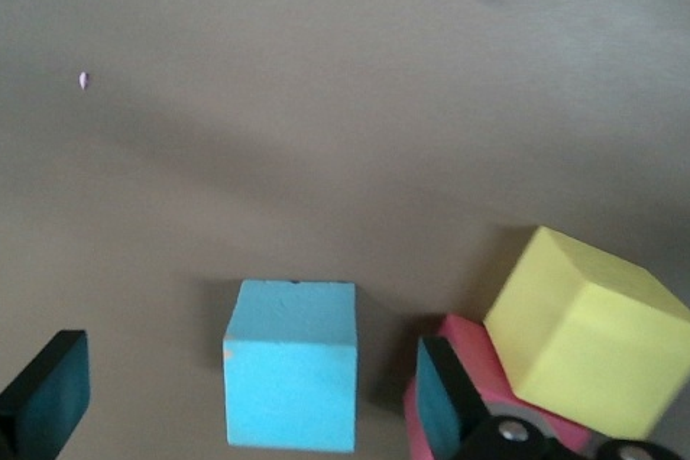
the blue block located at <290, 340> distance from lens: 25 centimetres
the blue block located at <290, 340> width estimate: 6 centimetres
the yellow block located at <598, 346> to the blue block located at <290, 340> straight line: 13 centimetres
